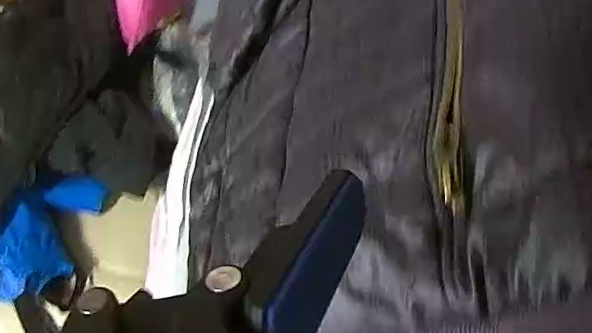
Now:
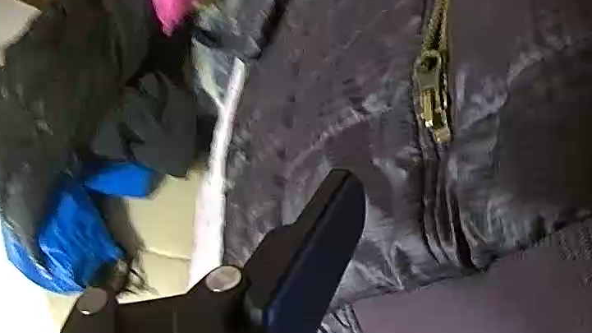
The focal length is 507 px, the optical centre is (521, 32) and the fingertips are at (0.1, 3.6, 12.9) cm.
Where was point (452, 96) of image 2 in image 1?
[470, 172]
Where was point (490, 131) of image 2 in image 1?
[514, 211]
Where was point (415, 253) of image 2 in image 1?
[431, 302]
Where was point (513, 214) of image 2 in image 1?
[537, 278]
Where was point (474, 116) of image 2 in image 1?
[495, 193]
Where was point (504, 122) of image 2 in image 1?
[526, 212]
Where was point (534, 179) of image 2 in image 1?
[557, 252]
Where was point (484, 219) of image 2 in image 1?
[509, 281]
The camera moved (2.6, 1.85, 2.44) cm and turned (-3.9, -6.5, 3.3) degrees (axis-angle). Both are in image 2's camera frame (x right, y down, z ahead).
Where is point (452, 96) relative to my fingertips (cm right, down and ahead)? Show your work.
Same point in image 1: (470, 172)
Lens distortion: small
Without the rotation = (470, 172) rotated by (3.9, 6.5, -3.3) degrees = (535, 136)
Disparity in x = 535 - 452 = 83 px
Pixels from centre = 535 - 521 = 14 px
Depth = (focal length * move right - pixels from centre * move ahead) / disparity = (507 * 2.6 - 14 * 2.44) / 83 = (1318.2 - 34.16) / 83 = 1284.04 / 83 = 15.5 cm
Right of the camera = (x - centre x) * depth / focal length = (452 - 521) * 15.5 / 507 = -2.1 cm
Down from the camera = (y - centre y) * depth / focal length = (96 - 32) * 15.5 / 507 = 2.0 cm
From the fingertips = (right, down, depth) - fingertips = (-2.1, 2.0, 15.5) - (0.1, 3.6, 12.9) = (-2.2, -1.6, 2.6) cm
If I closed now, would that point be between the fingertips? no
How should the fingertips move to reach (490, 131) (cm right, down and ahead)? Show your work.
Same point in image 1: (514, 211)
Lens distortion: small
Without the rotation = (514, 211) rotated by (3.9, 6.5, -3.3) degrees = (580, 172)
Disparity in x = 580 - 490 = 90 px
Pixels from centre = 580 - 521 = 59 px
Depth = (focal length * move right - pixels from centre * move ahead) / disparity = (507 * 2.6 - 59 * 2.44) / 90 = (1318.2 - 143.96) / 90 = 1174.24 / 90 = 13.0 cm
Right of the camera = (x - centre x) * depth / focal length = (490 - 521) * 13.0 / 507 = -0.8 cm
Down from the camera = (y - centre y) * depth / focal length = (131 - 32) * 13.0 / 507 = 2.5 cm
From the fingertips = (right, down, depth) - fingertips = (-0.8, 2.5, 13.0) - (0.1, 3.6, 12.9) = (-0.9, -1.1, 0.1) cm
If I closed now, would that point be between the fingertips? yes
